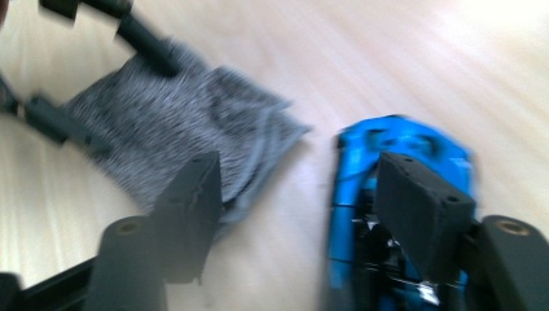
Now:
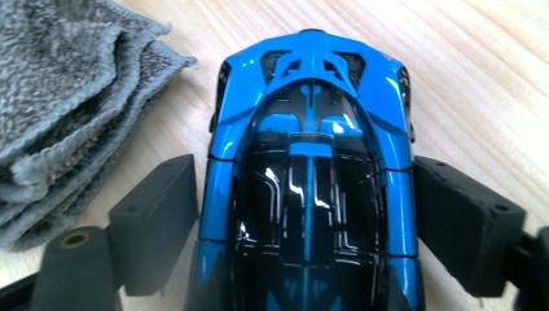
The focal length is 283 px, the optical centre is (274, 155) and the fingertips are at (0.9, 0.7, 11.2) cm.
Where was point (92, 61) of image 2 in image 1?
[249, 129]
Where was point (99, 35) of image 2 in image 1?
[256, 113]
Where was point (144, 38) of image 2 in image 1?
[277, 110]
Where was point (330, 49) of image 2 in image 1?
[416, 133]
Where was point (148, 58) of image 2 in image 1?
[278, 126]
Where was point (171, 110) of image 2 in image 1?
[291, 163]
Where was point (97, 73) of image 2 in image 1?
[254, 138]
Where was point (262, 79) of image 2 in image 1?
[365, 150]
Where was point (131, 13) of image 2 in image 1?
[265, 91]
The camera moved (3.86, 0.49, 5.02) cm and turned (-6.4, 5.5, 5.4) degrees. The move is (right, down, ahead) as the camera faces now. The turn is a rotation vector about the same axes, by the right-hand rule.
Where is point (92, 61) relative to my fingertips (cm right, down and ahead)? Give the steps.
In image 1: (249, 129)
Lens distortion: small
Without the rotation = (249, 129) rotated by (6.4, -5.5, -5.4) degrees = (217, 100)
Shift in x = 217 - 92 = 125 px
Pixels from centre = 217 - 274 = -57 px
Depth = (focal length * move right - pixels from centre * move ahead) / shift = (283 * 3.86 - (-57) * 5.02) / 125 = (1092.38 - (-286.14)) / 125 = 1378.52 / 125 = 11.0 cm
Right of the camera = (x - centre x) * depth / focal length = (92 - 274) * 11.0 / 283 = -7.1 cm
Down from the camera = (y - centre y) * depth / focal length = (61 - 155) * 11.0 / 283 = -3.7 cm
From the fingertips = (right, down, depth) - fingertips = (-7.1, -3.7, 11.0) - (0.9, 0.7, 11.2) = (-8.0, -4.4, -0.2) cm
Would the fingertips close on that exact spot? no
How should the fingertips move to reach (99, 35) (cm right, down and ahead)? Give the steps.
In image 1: (256, 113)
Lens distortion: small
Without the rotation = (256, 113) rotated by (6.4, -5.5, -5.4) degrees = (222, 83)
Shift in x = 222 - 99 = 123 px
Pixels from centre = 222 - 274 = -52 px
Depth = (focal length * move right - pixels from centre * move ahead) / shift = (283 * 3.86 - (-52) * 5.02) / 123 = (1092.38 - (-261.04)) / 123 = 1353.42 / 123 = 11.0 cm
Right of the camera = (x - centre x) * depth / focal length = (99 - 274) * 11.0 / 283 = -6.8 cm
Down from the camera = (y - centre y) * depth / focal length = (35 - 155) * 11.0 / 283 = -4.7 cm
From the fingertips = (right, down, depth) - fingertips = (-6.8, -4.7, 11.0) - (0.9, 0.7, 11.2) = (-7.7, -5.4, -0.2) cm
Would the fingertips close on that exact spot? no
